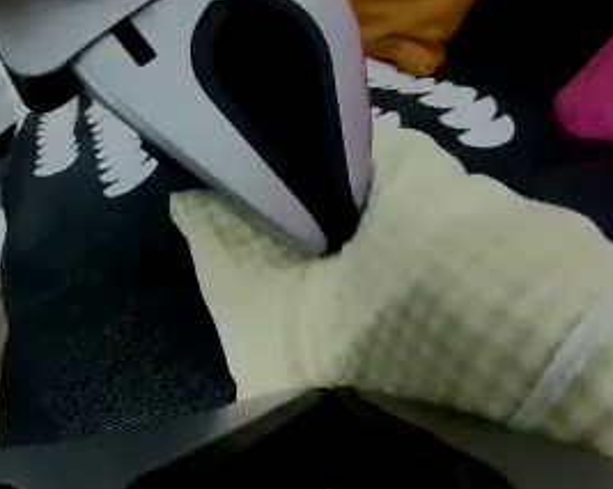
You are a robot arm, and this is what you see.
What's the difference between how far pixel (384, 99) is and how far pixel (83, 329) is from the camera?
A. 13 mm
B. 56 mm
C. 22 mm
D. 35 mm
B
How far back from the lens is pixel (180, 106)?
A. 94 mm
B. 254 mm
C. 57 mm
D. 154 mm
A
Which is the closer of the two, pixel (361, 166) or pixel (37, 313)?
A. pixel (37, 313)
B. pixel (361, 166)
B
